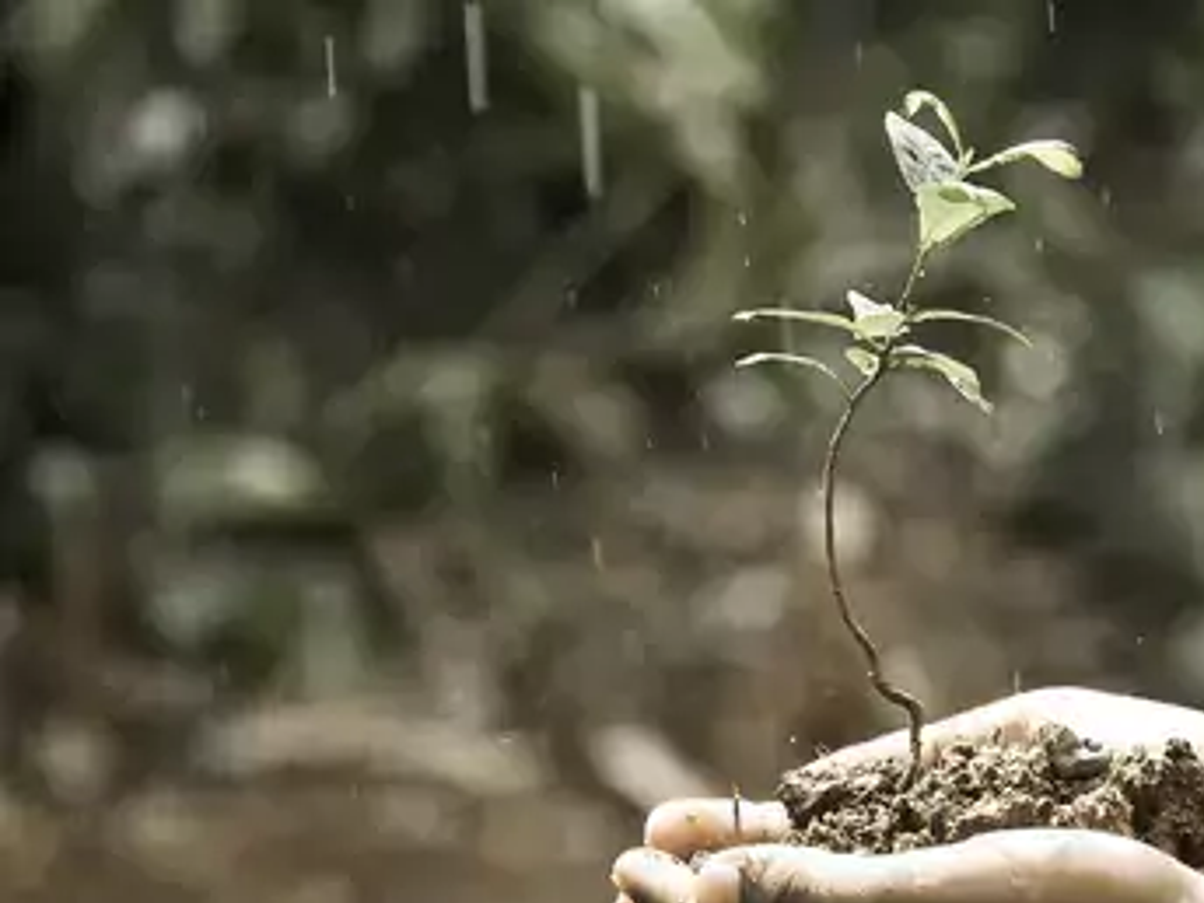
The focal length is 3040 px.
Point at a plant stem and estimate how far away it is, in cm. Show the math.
Pixel: (831, 537)
Opposite edges: (908, 775), (915, 257)
Apparent size = sqrt((915 - 908)^2 + (775 - 257)^2) = 518 px
Physical size: about 13.9 cm
Distance from the camera = focal length * physical size / apparent size = 3040 * 13.9 / 518 = 81.6 cm
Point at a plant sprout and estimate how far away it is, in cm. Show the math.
Pixel: (904, 316)
Opposite edges: (911, 778), (946, 106)
Apparent size = sqrt((946 - 911)^2 + (778 - 106)^2) = 673 px
Physical size: about 17.5 cm
Distance from the camera = focal length * physical size / apparent size = 3040 * 17.5 / 673 = 79.0 cm
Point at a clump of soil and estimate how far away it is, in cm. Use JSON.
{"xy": [1020, 796], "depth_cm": 77.0}
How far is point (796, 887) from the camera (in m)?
0.717
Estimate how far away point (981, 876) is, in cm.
69.9
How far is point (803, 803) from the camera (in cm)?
79.8
